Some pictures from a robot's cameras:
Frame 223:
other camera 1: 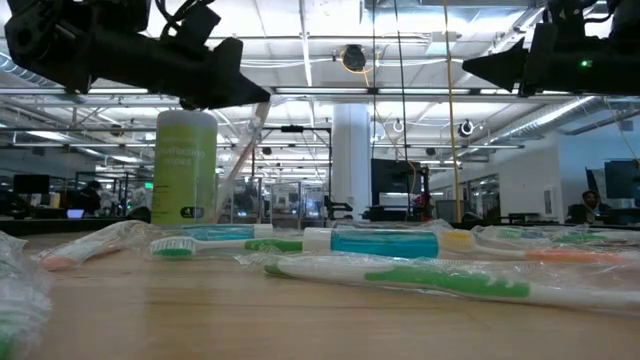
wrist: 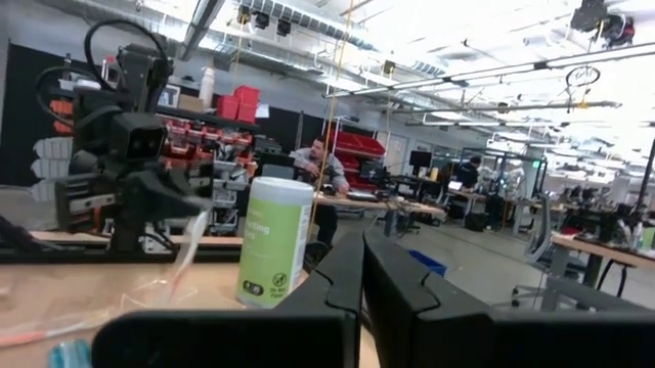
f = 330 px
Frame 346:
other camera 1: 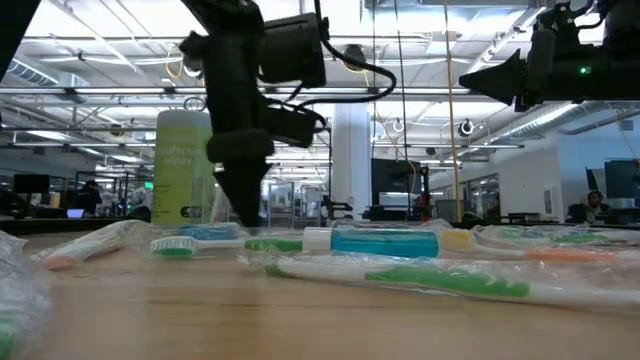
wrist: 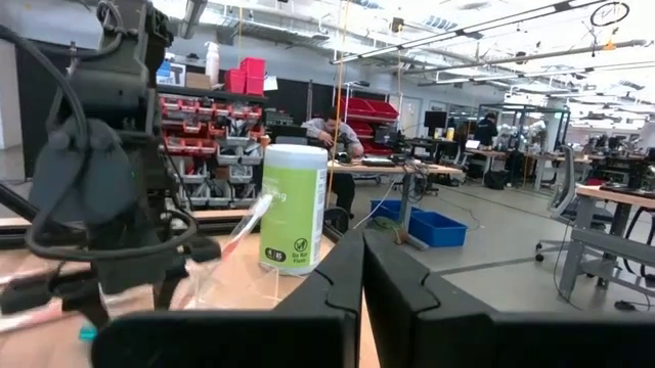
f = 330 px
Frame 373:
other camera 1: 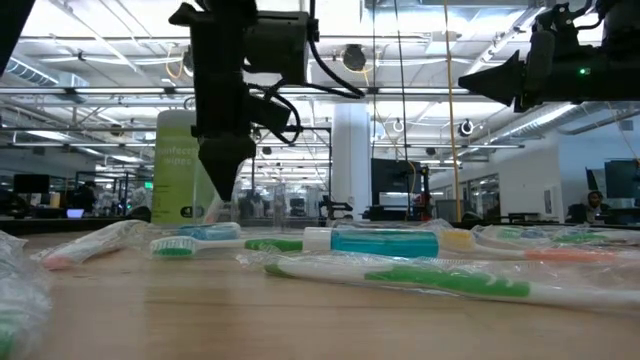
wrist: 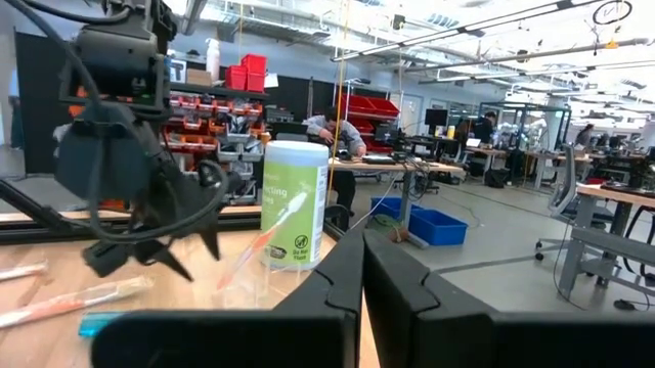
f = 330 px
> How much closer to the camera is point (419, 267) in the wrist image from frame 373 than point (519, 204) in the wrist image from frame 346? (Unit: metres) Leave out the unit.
5.11
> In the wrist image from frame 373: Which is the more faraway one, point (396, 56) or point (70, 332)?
point (396, 56)
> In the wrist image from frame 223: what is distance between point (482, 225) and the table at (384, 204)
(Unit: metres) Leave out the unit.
4.18
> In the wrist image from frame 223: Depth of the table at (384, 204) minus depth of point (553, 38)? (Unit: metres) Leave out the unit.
-1.40
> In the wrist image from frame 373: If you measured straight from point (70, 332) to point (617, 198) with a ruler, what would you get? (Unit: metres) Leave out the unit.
2.61
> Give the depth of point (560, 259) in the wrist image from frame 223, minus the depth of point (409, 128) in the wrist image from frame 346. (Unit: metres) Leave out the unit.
-3.41
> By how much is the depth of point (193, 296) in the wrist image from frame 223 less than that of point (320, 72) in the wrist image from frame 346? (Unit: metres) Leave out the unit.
4.96
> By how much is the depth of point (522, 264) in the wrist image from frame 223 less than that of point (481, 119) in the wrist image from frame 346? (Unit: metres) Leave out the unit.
1.36
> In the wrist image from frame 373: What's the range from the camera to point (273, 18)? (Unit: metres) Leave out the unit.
5.06
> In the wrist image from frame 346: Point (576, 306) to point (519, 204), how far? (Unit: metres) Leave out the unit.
3.27
